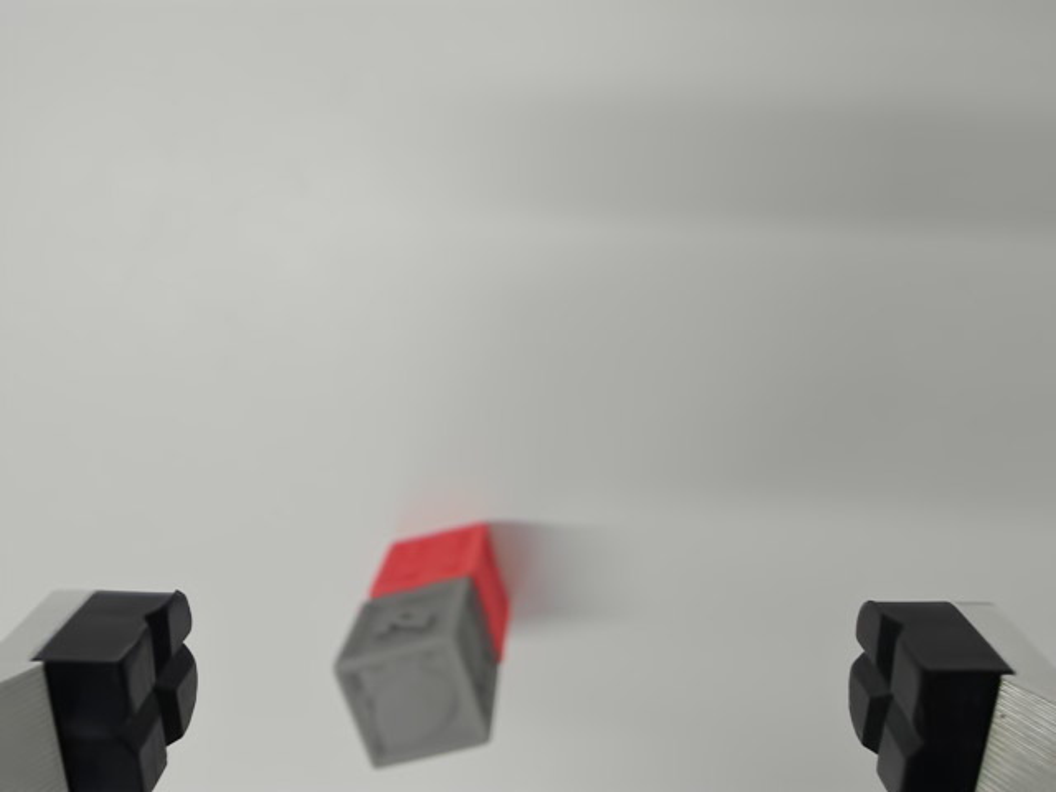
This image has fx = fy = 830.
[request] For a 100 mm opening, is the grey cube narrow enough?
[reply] yep
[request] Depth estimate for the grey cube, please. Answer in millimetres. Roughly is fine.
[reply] 352 mm.
